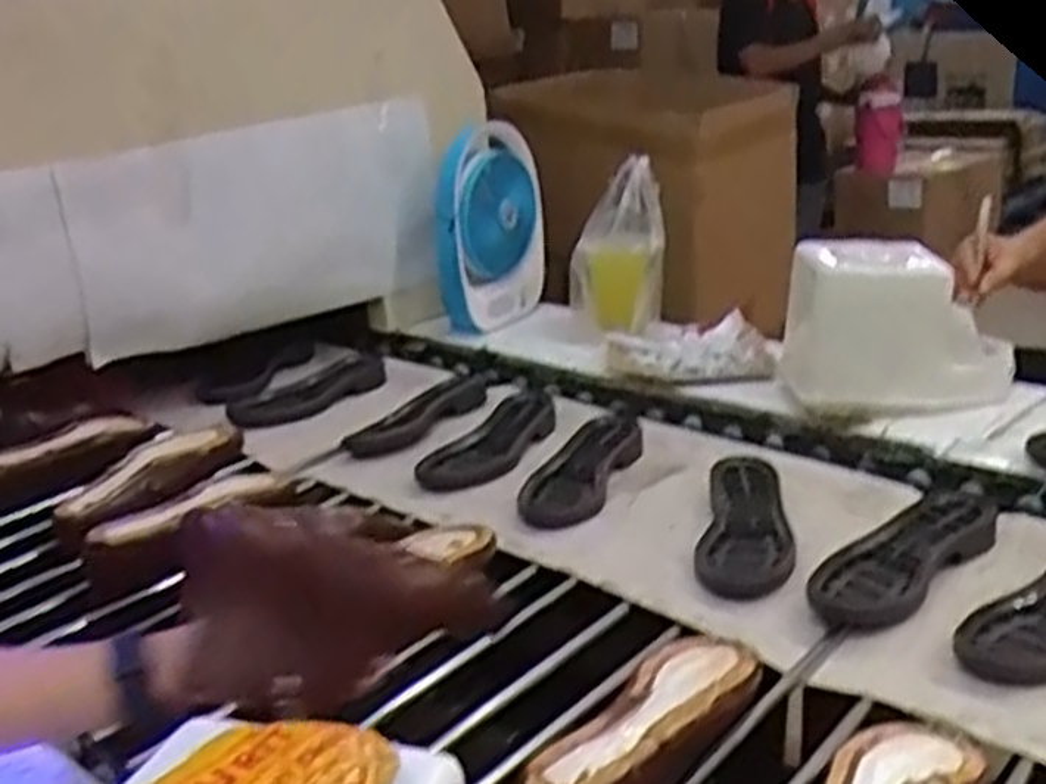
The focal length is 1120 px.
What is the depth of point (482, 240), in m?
1.79
